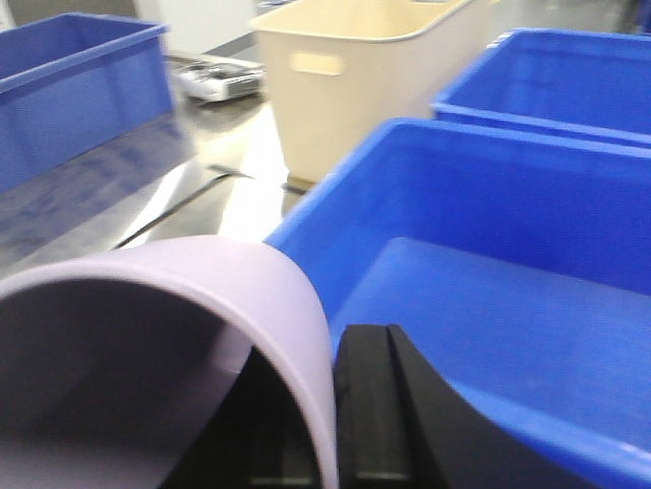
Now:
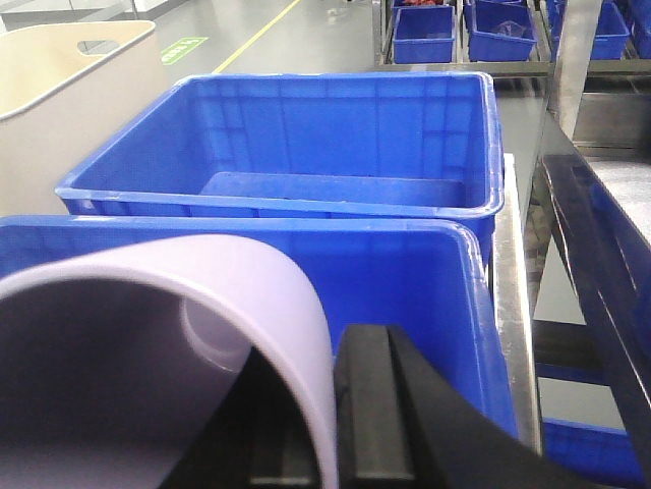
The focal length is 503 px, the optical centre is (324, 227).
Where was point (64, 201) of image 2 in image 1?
[437, 114]
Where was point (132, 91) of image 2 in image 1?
[469, 35]
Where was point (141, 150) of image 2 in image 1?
[478, 87]
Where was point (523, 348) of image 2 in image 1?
out of view
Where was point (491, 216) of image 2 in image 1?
out of view
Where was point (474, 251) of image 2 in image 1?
out of view
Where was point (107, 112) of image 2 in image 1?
[452, 50]
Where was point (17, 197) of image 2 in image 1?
[386, 108]
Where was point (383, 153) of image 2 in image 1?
out of view
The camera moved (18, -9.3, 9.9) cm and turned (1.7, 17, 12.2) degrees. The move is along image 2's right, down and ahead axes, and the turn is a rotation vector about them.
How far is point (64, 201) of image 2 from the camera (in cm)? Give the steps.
In image 1: (437, 114)
Lens distortion: small
With the camera's turn undone = (437, 114) rotated by (-1.7, -17, -12.2) degrees = (262, 126)
Disparity in x = 262 − 64 = 198 px
Pixels from centre = 262 − 324 = -62 px
Depth = (focal length × move right − pixels from centre × move ahead) / disparity = (503 × 18 − (-62) × 9.9) / 198 = (9054 − (-613.8)) / 198 = 9667.8 / 198 = 48.8 cm
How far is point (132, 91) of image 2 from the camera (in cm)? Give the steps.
In image 1: (469, 35)
Lens distortion: small
With the camera's turn undone = (469, 35) rotated by (-1.7, -17, -12.2) degrees = (276, 47)
Disparity in x = 276 − 132 = 144 px
Pixels from centre = 276 − 324 = -48 px
Depth = (focal length × move right − pixels from centre × move ahead) / disparity = (503 × 18 − (-48) × 9.9) / 144 = (9054 − (-475.2)) / 144 = 9529.2 / 144 = 66.2 cm
